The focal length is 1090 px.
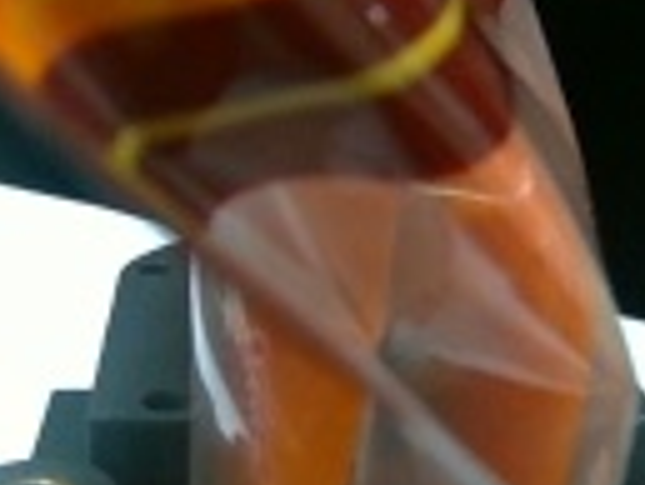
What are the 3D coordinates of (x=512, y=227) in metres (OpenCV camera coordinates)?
(0.012, -0.001, 0.068)

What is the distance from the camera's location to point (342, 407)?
7.0cm

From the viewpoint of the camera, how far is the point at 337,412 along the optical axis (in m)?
0.070

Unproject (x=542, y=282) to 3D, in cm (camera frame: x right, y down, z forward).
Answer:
(1.4, 0.3, 6.8)

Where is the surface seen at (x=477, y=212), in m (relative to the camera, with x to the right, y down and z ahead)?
(0.009, -0.002, 0.068)

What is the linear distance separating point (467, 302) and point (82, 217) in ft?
1.702

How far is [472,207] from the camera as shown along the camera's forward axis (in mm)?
68

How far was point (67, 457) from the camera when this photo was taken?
0.088 meters

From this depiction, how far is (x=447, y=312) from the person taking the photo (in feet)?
0.225

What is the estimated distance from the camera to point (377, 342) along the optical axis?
0.069 m

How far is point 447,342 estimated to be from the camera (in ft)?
0.225

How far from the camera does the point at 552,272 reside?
0.068m

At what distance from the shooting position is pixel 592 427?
0.228 ft
